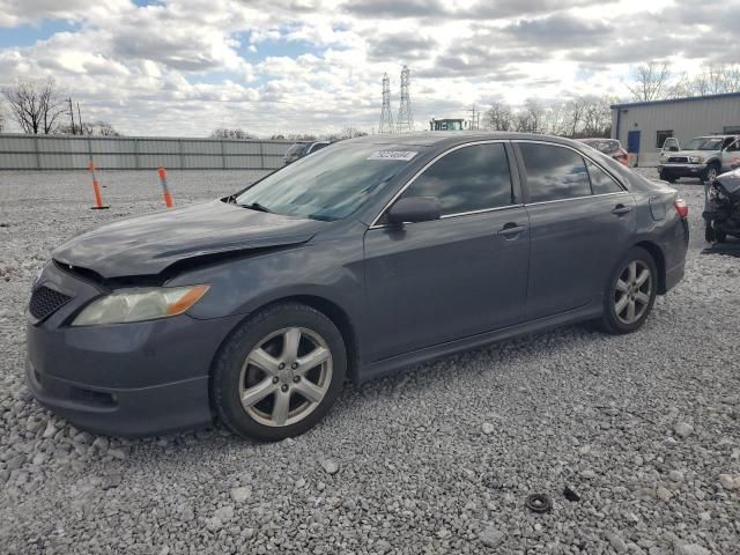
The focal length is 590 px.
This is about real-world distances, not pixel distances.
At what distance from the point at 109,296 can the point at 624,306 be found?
3.69 m

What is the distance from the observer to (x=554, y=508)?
254 cm

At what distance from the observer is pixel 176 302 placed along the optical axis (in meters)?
2.70

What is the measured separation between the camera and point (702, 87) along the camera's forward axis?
2793 inches

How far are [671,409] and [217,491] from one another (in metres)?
2.55

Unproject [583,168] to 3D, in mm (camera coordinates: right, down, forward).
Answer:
(1599, -819, 4441)

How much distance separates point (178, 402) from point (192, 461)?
0.37m

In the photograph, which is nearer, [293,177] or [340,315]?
[340,315]

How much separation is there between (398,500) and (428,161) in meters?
1.99

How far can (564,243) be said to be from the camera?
411 centimetres

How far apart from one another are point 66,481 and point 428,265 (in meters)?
2.15

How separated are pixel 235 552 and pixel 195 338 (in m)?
0.94

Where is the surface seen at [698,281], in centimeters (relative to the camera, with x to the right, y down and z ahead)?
(353, 4, 635)

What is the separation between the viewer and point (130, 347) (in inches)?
104

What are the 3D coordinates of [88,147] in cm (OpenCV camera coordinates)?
(-1800, -832, 3788)

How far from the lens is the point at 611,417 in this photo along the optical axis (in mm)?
3342

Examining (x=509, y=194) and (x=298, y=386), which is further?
(x=509, y=194)

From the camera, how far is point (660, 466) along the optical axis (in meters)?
2.84

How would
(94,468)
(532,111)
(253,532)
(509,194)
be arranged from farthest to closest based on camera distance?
(532,111) → (509,194) → (94,468) → (253,532)

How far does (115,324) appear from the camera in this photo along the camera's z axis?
266 cm

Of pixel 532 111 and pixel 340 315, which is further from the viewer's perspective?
pixel 532 111

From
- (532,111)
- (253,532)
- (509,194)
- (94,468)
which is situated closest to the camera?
(253,532)

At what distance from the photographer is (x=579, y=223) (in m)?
4.20
